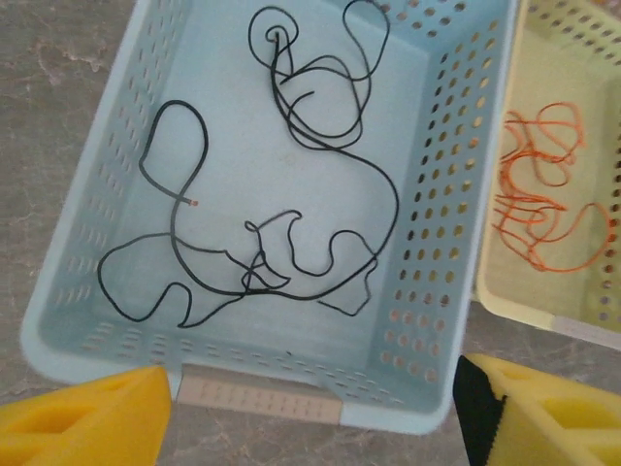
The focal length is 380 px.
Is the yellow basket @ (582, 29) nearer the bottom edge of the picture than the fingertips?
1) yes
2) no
2)
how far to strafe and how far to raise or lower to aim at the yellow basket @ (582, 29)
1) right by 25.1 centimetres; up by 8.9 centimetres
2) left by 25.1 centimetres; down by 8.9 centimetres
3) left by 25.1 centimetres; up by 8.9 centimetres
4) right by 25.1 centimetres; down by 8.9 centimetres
1)
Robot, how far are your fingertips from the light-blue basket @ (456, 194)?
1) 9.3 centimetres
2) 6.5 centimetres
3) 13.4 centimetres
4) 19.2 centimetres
4)
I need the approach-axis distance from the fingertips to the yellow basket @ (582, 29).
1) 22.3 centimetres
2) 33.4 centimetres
2)
